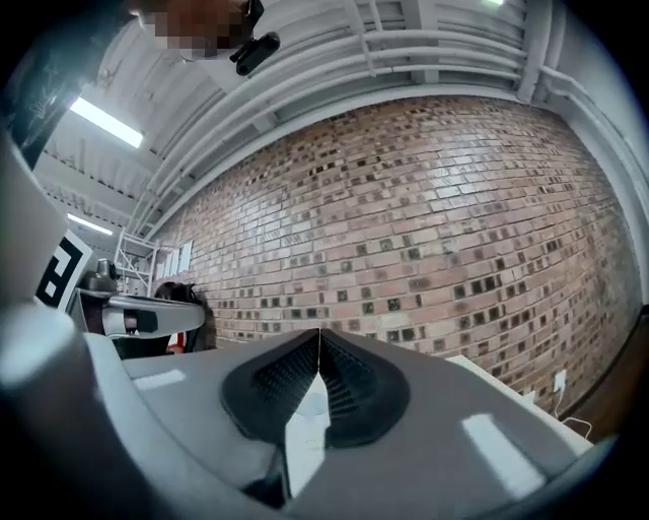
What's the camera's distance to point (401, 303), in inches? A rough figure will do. Around 19 inches.
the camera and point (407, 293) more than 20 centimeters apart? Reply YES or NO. YES
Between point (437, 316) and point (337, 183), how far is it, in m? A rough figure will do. Straight line: 0.72 meters.
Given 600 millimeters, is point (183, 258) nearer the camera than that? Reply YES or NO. NO
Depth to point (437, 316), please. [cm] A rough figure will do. It's roughly 44 centimeters from the lens.
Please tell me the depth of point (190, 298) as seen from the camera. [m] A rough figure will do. 0.77 meters from the camera.
